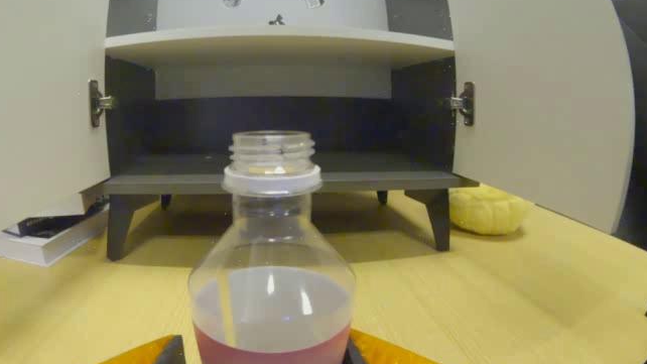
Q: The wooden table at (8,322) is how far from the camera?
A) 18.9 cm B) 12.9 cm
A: A
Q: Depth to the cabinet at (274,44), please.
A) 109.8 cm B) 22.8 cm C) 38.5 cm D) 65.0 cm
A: C
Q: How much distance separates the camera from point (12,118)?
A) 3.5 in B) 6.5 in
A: B
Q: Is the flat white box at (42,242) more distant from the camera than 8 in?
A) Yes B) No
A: A
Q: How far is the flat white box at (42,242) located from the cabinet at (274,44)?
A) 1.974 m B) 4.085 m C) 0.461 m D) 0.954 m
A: C
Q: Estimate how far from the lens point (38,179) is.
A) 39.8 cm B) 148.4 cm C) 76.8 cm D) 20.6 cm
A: D
